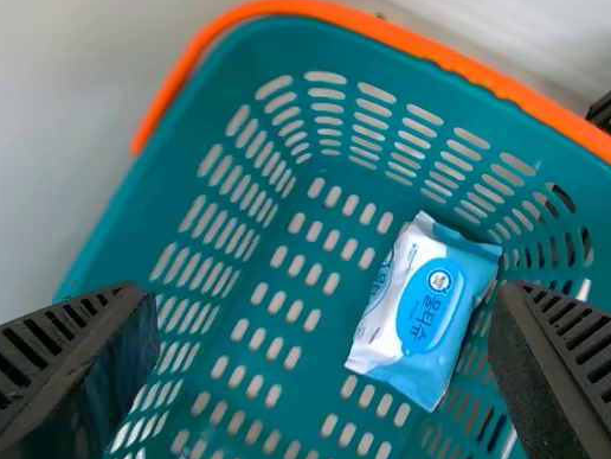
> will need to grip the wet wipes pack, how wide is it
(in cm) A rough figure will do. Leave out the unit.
8
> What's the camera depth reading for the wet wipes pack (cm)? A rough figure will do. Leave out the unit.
37
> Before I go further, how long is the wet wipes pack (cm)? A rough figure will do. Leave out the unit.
14
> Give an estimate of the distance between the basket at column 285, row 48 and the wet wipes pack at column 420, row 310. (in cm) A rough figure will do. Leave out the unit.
21
